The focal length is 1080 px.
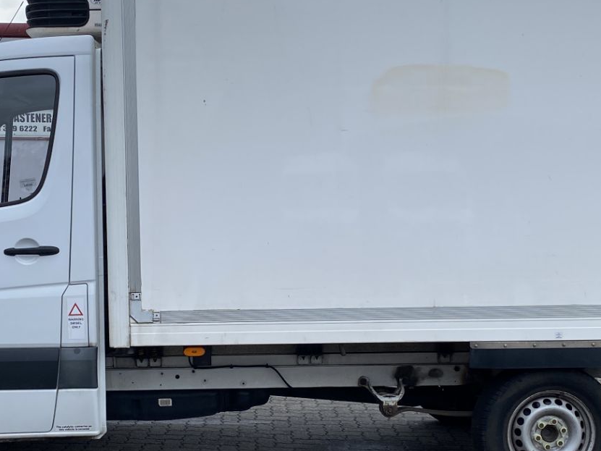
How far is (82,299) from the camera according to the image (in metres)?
5.52

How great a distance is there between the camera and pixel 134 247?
5.46m

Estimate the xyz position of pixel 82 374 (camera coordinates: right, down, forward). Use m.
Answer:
(-1.13, 0.78, 5.53)

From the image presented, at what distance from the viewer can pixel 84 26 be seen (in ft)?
19.2

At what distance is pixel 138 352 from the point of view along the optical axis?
5818 mm

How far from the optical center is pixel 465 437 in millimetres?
7427

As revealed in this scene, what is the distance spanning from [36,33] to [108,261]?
4.57 ft

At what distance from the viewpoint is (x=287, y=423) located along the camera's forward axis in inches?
315

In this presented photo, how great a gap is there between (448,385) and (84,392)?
2.00m

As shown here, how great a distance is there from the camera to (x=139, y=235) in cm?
545

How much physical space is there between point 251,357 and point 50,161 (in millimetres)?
1498

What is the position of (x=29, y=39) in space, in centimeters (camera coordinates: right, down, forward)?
(-148, -101, 586)

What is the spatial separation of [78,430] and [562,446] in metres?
2.61

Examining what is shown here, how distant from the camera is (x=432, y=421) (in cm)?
797

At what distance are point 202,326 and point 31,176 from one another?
1.19m

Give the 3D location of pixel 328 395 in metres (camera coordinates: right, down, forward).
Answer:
(0.16, 0.98, 6.17)

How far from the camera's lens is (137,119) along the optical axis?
543 centimetres
